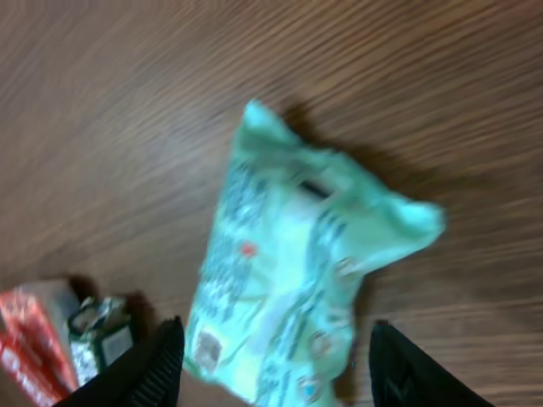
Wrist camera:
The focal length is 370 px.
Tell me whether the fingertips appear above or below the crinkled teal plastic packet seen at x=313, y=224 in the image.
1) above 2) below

2)

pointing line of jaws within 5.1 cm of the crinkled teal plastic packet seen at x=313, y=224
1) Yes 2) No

1)

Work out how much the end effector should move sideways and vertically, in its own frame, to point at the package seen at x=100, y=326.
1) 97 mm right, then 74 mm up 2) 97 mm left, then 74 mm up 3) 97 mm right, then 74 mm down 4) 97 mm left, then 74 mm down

4)

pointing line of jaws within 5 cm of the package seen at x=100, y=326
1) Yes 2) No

2)

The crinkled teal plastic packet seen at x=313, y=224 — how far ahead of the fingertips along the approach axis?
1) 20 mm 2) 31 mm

2)

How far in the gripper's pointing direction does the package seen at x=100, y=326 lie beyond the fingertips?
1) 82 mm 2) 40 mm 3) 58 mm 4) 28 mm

1)

